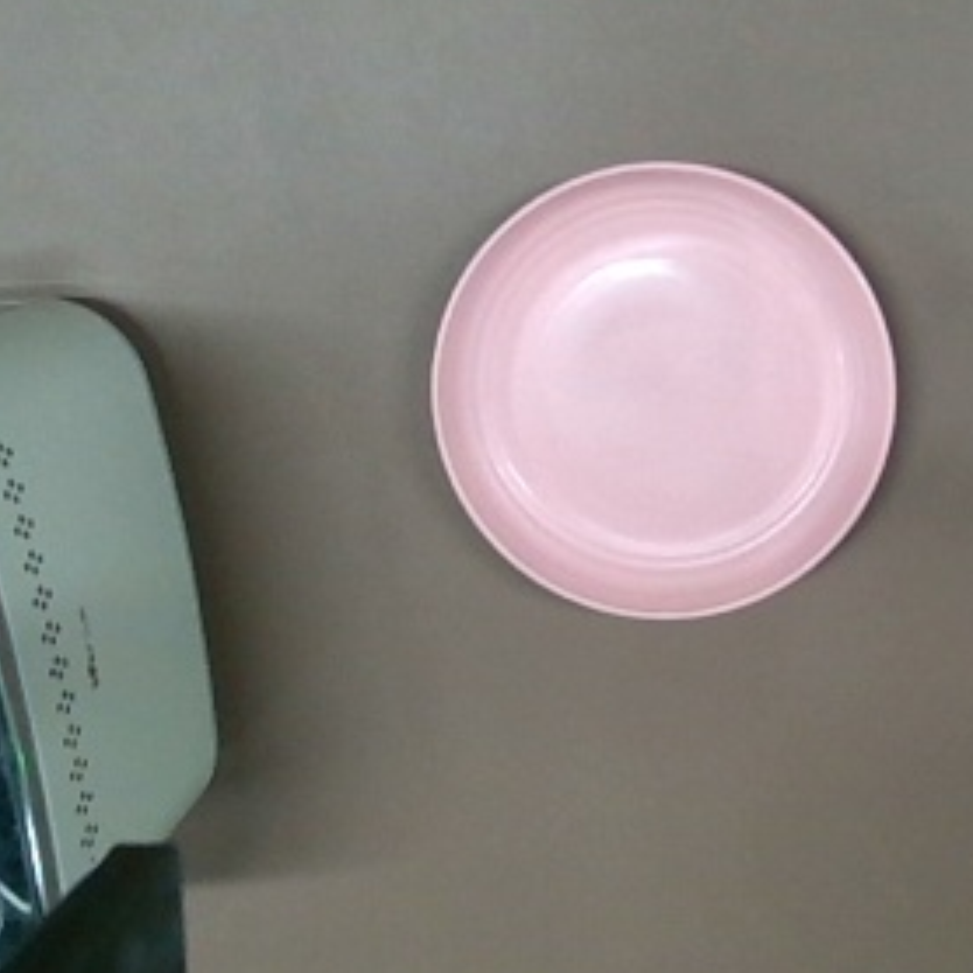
To fit around the pale pink plate, the fingers should spread 0.202 m.
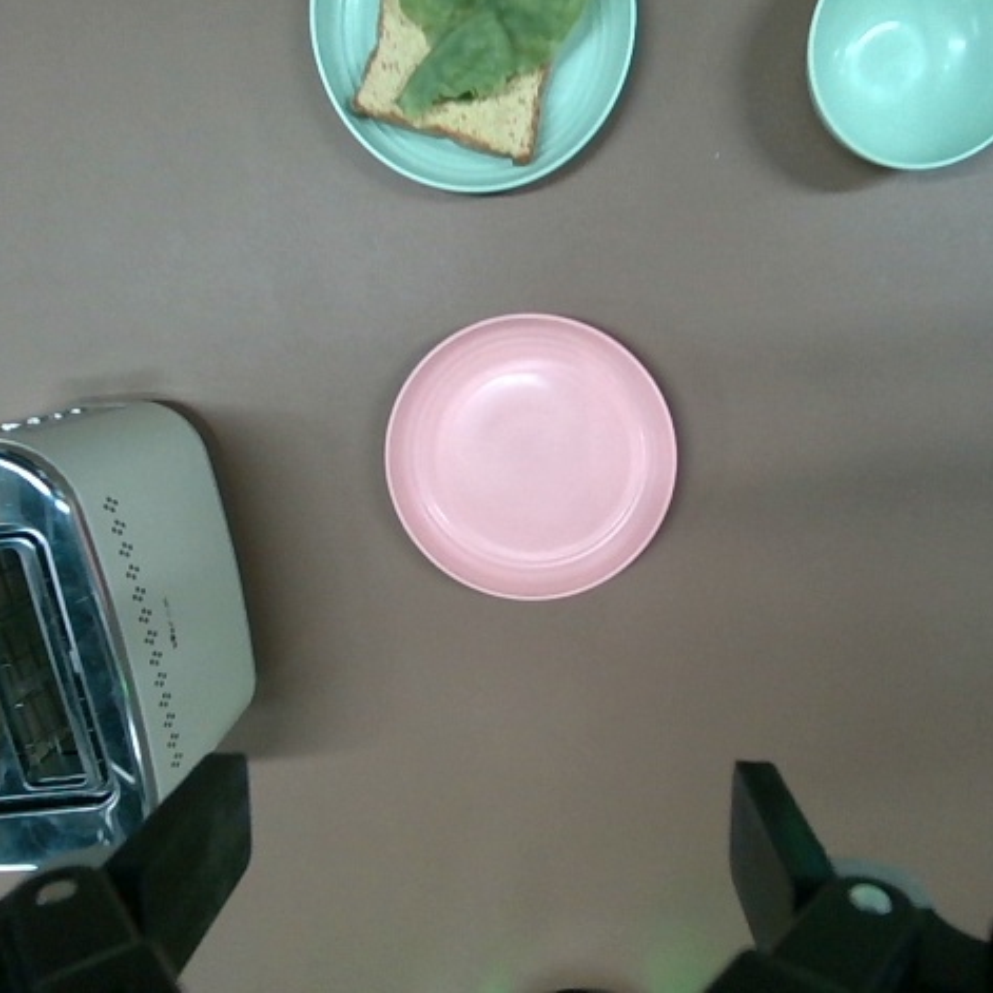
To fit around the pink plate, the fingers should spread 0.202 m.
